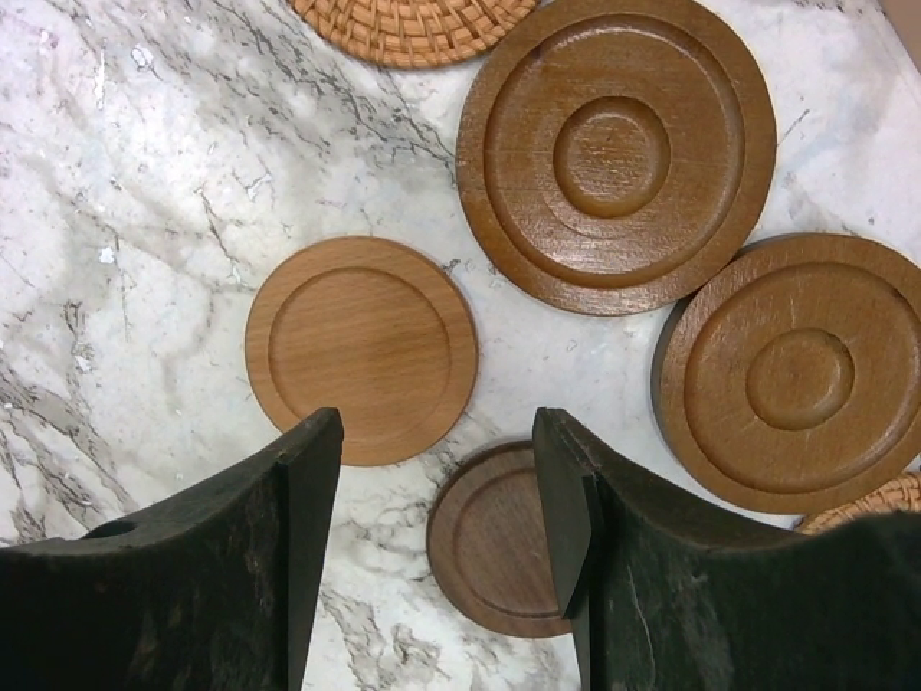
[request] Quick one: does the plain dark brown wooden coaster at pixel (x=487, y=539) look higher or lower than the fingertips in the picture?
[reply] Lower.
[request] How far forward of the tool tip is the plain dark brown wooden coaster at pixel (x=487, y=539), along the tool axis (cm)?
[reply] About 0.7 cm.
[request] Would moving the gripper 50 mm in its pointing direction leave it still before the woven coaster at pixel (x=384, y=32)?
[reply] Yep.
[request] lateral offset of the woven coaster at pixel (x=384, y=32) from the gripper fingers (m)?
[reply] Left 0.018 m.
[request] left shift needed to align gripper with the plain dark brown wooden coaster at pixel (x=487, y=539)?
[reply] Nope.
